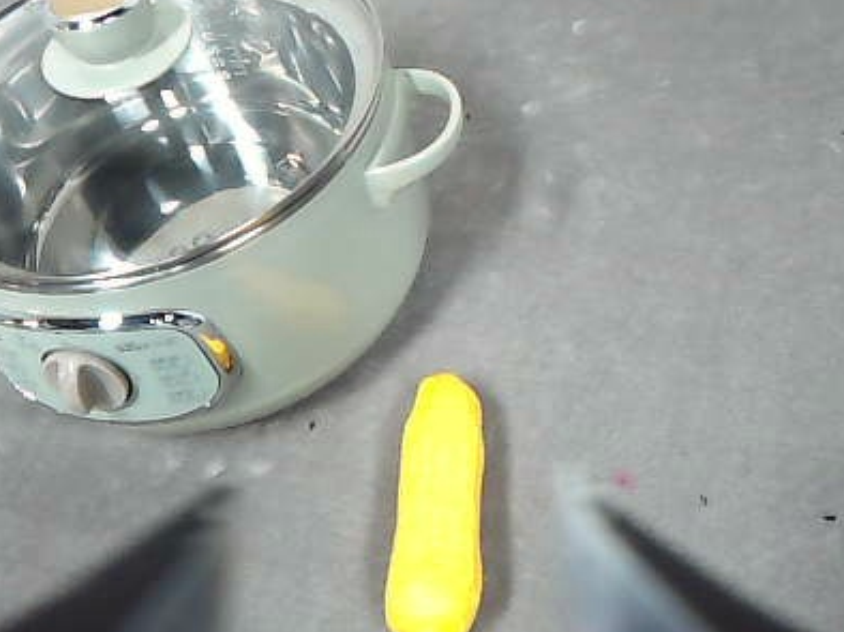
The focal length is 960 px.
Q1. Estimate the distance from the fingertips to the knob located at <91, 382>.
Options: 566 mm | 191 mm | 329 mm | 974 mm
A1. 329 mm

Q2. L/R offset to the yellow corn from the tips?
A2. 7 mm to the right

Q3. in my own camera frame should I move up or down so I'm pointing straight at the yellow corn
Options: up | down
A3. down

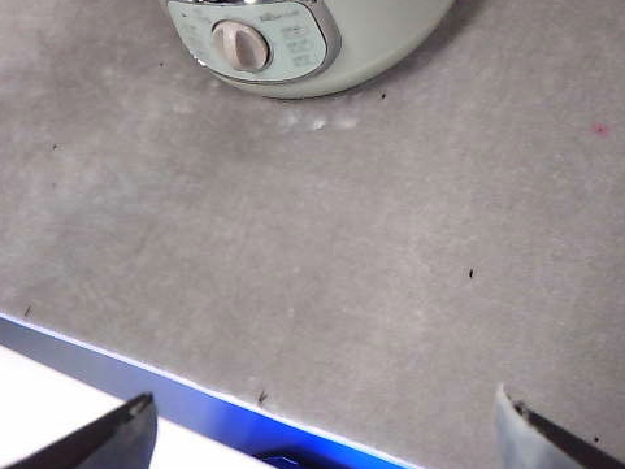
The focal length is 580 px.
Q4. Estimate the distance from the fingertips to the knob.
Options: 523 mm | 330 mm
A4. 330 mm

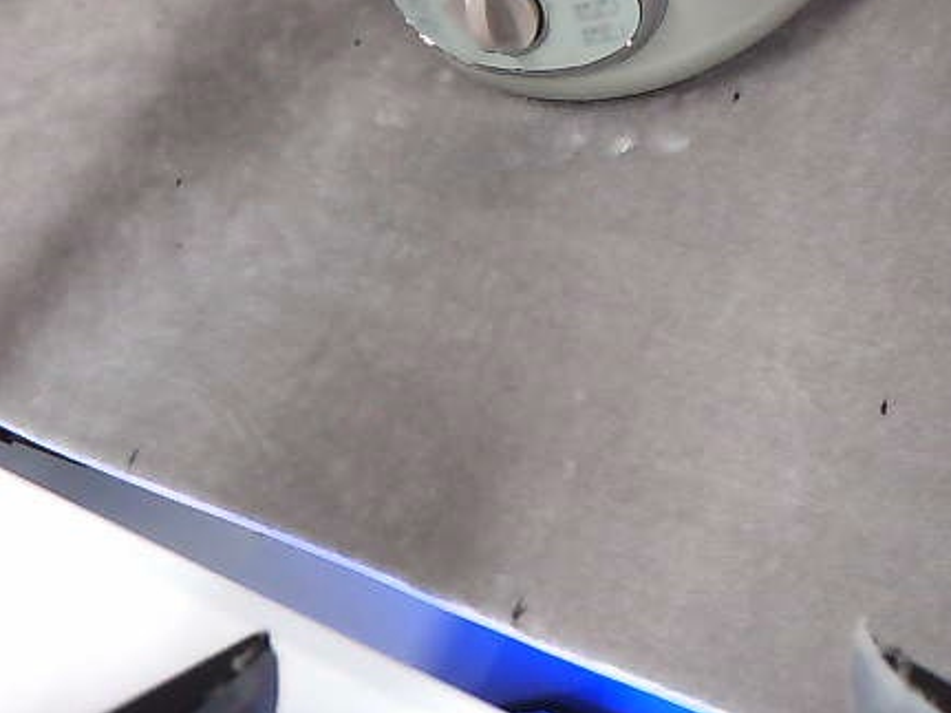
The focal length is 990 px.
Q5. Estimate the distance from the fingertips to the knob.
Options: 1787 mm | 330 mm | 579 mm | 1017 mm
A5. 330 mm

